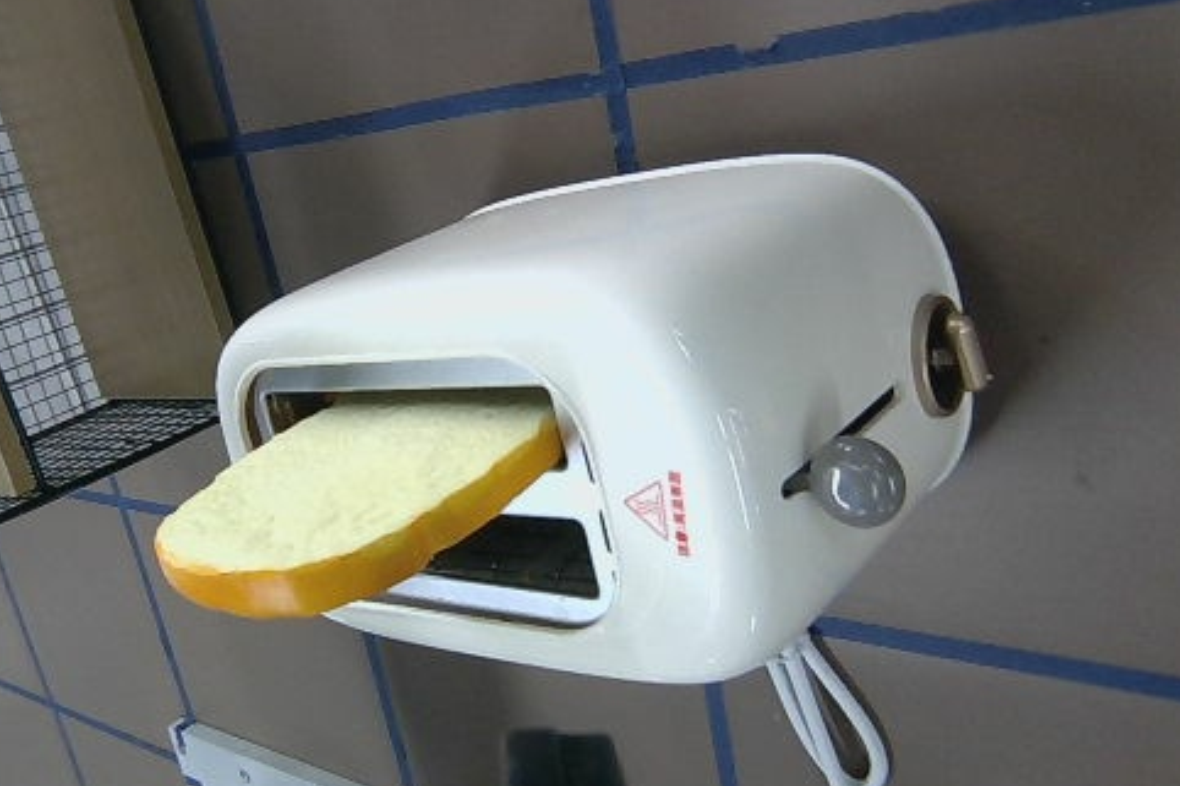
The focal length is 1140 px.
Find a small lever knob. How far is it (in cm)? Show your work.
Position in the image: (853, 476)
Opposite edges: (809, 482), (904, 482)
Apparent size = 904 - 809 = 95 px
Real size ~ 2.3 cm
Distance = focal length * real size / apparent size = 1140 * 2.3 / 95 = 27.6 cm
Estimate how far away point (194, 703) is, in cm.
88.2
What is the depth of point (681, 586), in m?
0.31
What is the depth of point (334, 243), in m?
0.59
